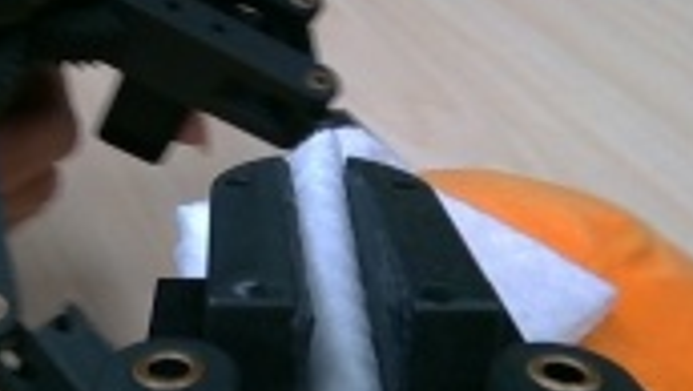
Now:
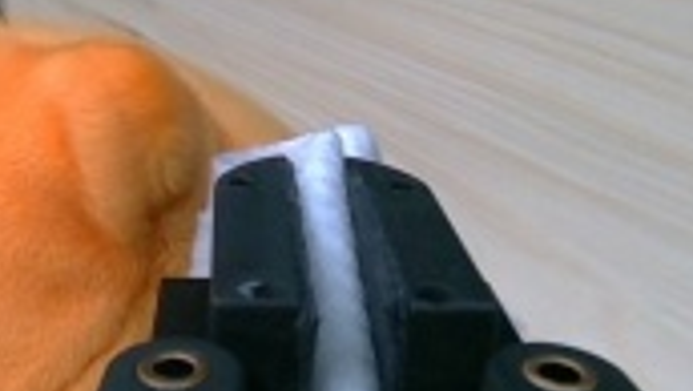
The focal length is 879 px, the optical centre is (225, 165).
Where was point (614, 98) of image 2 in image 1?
out of view
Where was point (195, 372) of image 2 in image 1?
on the gripper
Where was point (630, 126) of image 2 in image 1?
out of view
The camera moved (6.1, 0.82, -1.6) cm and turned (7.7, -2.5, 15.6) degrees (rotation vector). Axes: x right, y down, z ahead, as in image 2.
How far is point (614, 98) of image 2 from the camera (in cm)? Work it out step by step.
Same point in image 1: out of view, so can't triangulate
Estimated depth ≈ 31.2 cm
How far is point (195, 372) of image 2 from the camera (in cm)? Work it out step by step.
Same point in image 1: it moves with the camera, so can't triangulate
Estimated depth ≈ 6.9 cm
